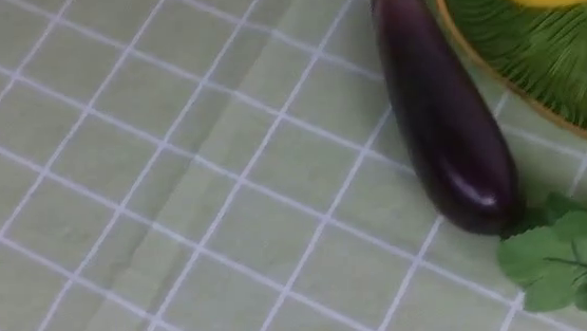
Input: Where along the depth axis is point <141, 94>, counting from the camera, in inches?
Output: 19.7 in, roughly.
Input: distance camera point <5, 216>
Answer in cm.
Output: It's 48.6 cm away.
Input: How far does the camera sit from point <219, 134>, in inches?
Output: The depth is 18.9 in.
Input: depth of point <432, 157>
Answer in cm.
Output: I'd say 41.8 cm.
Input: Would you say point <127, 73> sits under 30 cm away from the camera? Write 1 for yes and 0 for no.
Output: 0
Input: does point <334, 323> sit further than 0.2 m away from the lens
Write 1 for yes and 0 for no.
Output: 1
